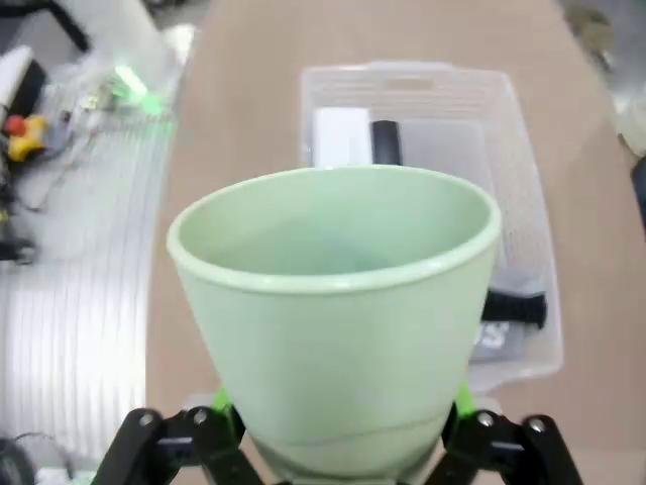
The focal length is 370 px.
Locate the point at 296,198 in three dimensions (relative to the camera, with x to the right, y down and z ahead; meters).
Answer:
(-0.007, -0.018, 0.120)

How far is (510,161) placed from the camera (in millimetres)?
338

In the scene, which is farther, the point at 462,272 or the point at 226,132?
the point at 226,132

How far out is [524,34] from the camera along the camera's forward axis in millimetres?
376

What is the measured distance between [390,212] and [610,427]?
0.35 m

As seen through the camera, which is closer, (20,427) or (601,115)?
(601,115)

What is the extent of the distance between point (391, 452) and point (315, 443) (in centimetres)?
2.0

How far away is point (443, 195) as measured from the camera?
0.327 ft

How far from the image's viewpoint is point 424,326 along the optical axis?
6.3 cm

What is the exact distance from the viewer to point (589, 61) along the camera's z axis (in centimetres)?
34.4

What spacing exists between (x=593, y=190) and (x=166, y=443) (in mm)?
421

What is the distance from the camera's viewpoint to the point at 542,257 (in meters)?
0.31

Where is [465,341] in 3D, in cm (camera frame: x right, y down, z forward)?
(3.3, 1.9, 7.5)

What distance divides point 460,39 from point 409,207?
0.41 meters

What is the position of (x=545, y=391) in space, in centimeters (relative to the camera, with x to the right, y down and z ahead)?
(21.1, 12.6, 27.8)

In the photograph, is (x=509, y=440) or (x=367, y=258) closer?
(x=509, y=440)

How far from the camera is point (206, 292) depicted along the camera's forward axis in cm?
6.6

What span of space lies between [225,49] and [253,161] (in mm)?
218

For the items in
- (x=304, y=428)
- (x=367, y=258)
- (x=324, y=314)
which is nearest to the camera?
(x=324, y=314)

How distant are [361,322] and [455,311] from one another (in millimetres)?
20

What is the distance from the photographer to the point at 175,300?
1.224 ft

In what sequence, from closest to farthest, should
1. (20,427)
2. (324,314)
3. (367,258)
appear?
(324,314) < (367,258) < (20,427)

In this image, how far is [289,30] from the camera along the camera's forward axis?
1.508 ft
